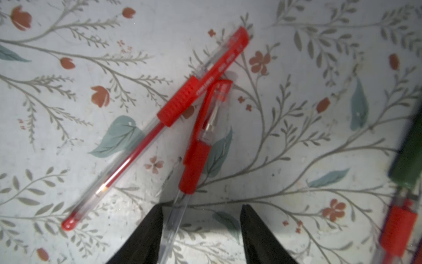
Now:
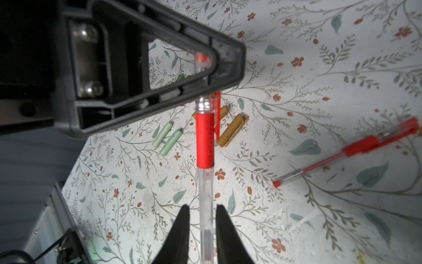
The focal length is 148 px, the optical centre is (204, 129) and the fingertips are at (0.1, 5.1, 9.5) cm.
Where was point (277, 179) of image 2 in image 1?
[73, 213]
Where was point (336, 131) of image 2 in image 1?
[160, 89]
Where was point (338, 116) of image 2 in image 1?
[157, 56]
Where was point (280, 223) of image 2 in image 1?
out of view
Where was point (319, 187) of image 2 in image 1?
[154, 202]
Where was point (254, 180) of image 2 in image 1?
[44, 232]
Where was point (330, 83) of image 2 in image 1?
out of view
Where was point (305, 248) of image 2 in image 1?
out of view
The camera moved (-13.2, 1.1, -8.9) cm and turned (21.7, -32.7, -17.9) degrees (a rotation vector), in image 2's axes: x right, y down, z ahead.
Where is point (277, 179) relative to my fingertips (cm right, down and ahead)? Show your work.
Match in image 1: (73, 213)
Lens distortion: small
With the camera's turn undone = (73, 213) rotated by (-21.7, 32.7, 17.9) degrees = (144, 229)
Parallax in x = 144 - 277 = -133 px
Pixels from centre = 144 - 204 = -60 px
Depth = (focal length · move right - pixels from centre · move ahead) / parallax = (148 · (-13.2) - (-60) · (-8.9)) / (-133) = (-1953.6 - 534) / (-133) = -2487.6 / (-133) = 18.7 cm
Right of the camera ≈ 9.2 cm
Down from the camera ≈ 5.8 cm
Offset = (right, down, depth) - fingertips = (9.2, 5.8, 18.7) - (0.1, 5.1, 9.5) = (9.1, 0.7, 9.2) cm
Between the fingers? no
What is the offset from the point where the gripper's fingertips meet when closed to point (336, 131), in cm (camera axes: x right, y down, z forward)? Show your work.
Match in image 1: (160, 89)
Lens distortion: small
With the camera's turn undone = (160, 89) rotated by (-21.7, 32.7, 17.9) degrees = (252, 149)
Parallax in x = 252 - 336 = -84 px
Pixels from centre = 252 - 204 = 48 px
Depth = (focal length · move right - pixels from centre · move ahead) / parallax = (148 · (-13.2) - 48 · (-8.9)) / (-84) = (-1953.6 - (-427.2)) / (-84) = -1526.4 / (-84) = 18.2 cm
Right of the camera ≈ 16.4 cm
Down from the camera ≈ 0.2 cm
Offset = (right, down, depth) - fingertips = (16.4, 0.2, 18.2) - (0.1, 5.1, 9.5) = (16.3, -4.9, 8.7) cm
Between the fingers? no
